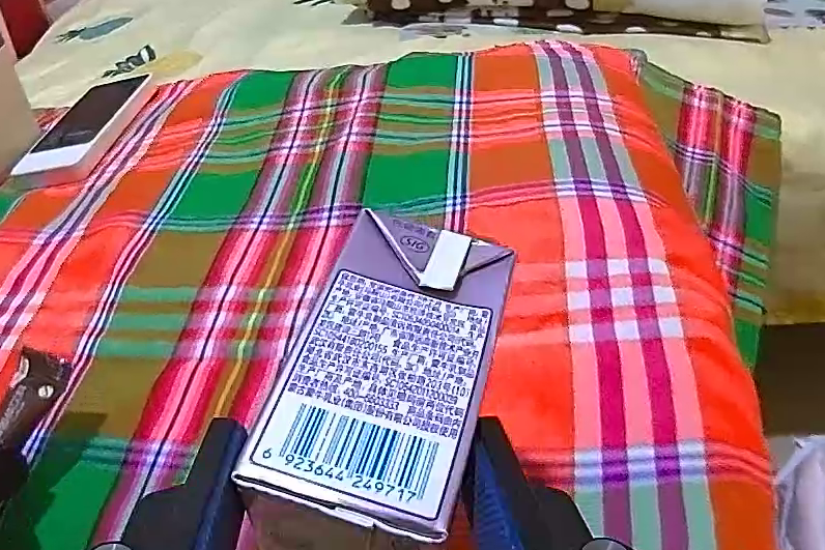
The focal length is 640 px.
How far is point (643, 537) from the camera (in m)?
0.160
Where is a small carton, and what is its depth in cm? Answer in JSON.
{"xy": [353, 463], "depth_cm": 10.3}
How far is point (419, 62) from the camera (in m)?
0.391
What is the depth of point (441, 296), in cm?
12.6
